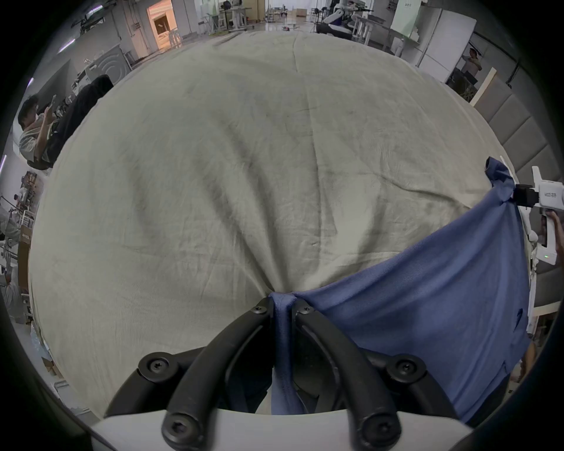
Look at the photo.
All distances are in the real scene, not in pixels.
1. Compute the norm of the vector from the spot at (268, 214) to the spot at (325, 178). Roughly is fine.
Best guess: 2 inches.
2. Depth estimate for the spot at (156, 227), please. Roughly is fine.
Maybe 4 inches.
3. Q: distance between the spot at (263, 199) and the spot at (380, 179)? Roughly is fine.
My estimate is 4 inches.
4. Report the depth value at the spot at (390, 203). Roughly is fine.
About 5 inches from the camera.
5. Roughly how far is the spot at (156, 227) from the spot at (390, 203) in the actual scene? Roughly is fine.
They're about 7 inches apart.
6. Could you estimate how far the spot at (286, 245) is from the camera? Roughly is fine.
4 inches from the camera.
